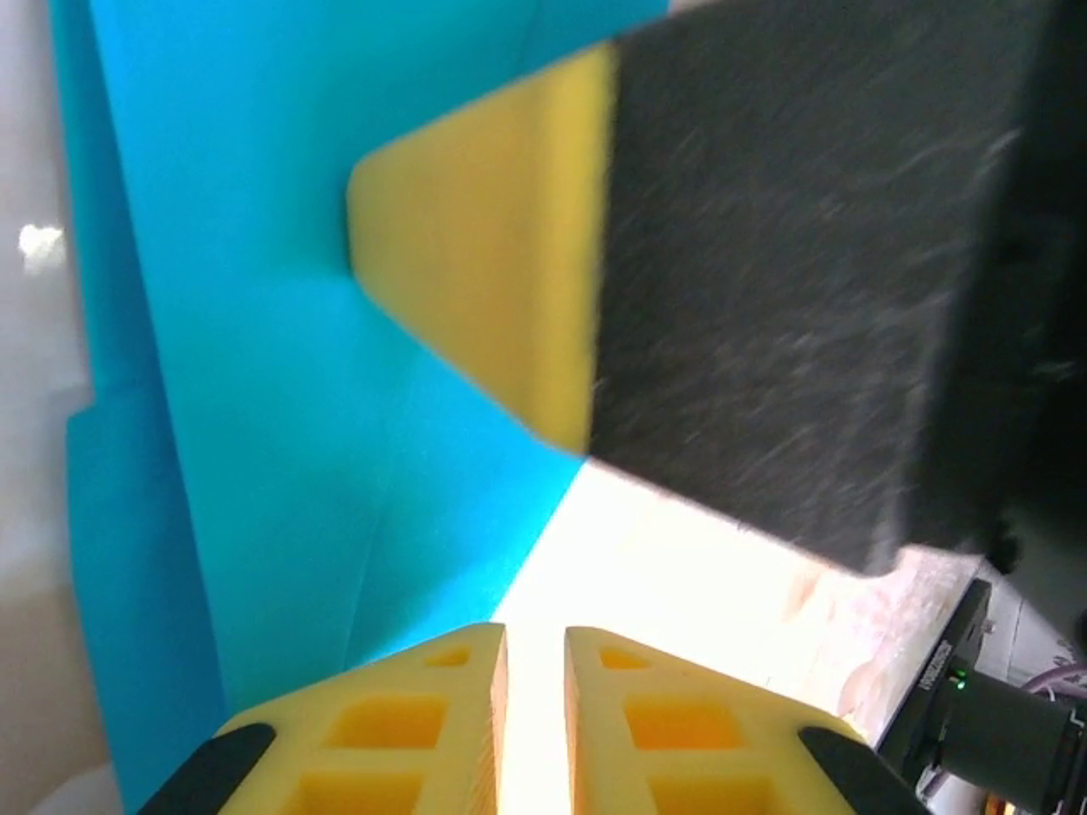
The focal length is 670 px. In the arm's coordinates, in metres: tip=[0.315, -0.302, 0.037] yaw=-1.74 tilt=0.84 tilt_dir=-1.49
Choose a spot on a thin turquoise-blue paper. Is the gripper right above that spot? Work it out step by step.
Thin turquoise-blue paper: at (367, 508)
Where the gripper would land: (441, 601)
Offset right in the image ≈ -0.011 m
Offset up in the image ≈ 0.019 m
Image right, in the arm's axes = (cos(yaw), sin(yaw)) = (cos(-1.74), sin(-1.74)) = (-0.168, -0.986)
Image up, in the arm's axes = (-sin(yaw), cos(yaw)) = (0.986, -0.168)
Move = offset right * image right + offset up * image up = -0.011 * (-0.168, -0.986) + 0.019 * (0.986, -0.168) = (0.021, 0.008) m
New position = tip + move = (0.315, -0.302) + (0.021, 0.008) = (0.336, -0.294) m
Distance to move = sqrt(0.021^2 + 0.008^2) = 0.022 m
Lined up (within 0.02 m)? 0.022 >= 0.02, so no
